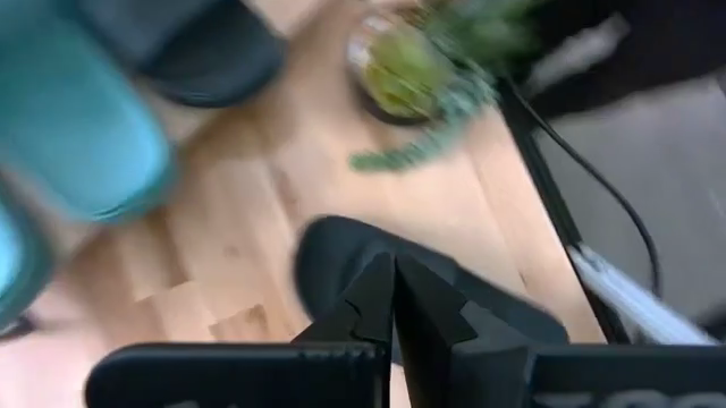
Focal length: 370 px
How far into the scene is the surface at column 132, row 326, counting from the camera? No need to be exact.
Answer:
29 centimeters
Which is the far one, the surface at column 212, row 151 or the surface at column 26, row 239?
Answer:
The surface at column 212, row 151
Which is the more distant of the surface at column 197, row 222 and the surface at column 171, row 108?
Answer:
The surface at column 197, row 222
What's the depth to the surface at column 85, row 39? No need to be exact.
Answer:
24 centimeters
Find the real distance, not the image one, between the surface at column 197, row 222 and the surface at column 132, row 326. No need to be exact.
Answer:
9 centimeters
